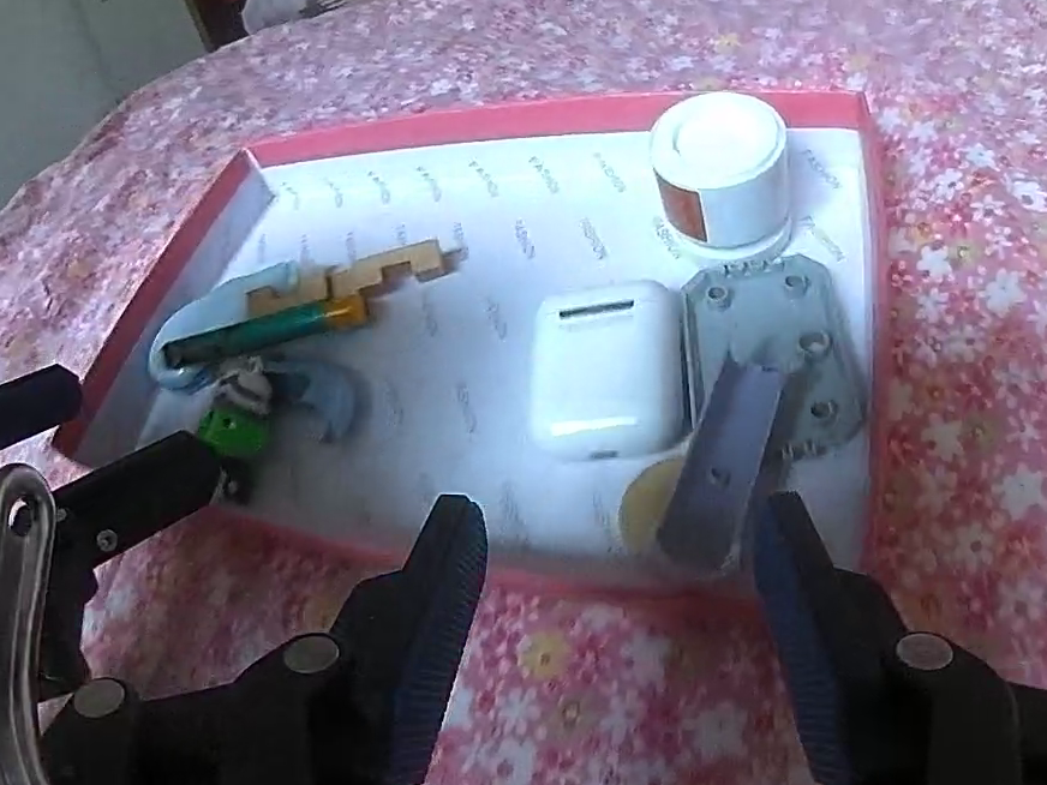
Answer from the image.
Q1. Is more or less of the grey plate seen at (779, 346) found on the photo's right half than on its left half?
(1) less
(2) more
A1. (2)

Q2. Which of the image's two halves, right or left, should you print if you want the part of the shallow pink-rimmed box seen at (875, 286) in the print?
(1) right
(2) left
A2. (1)

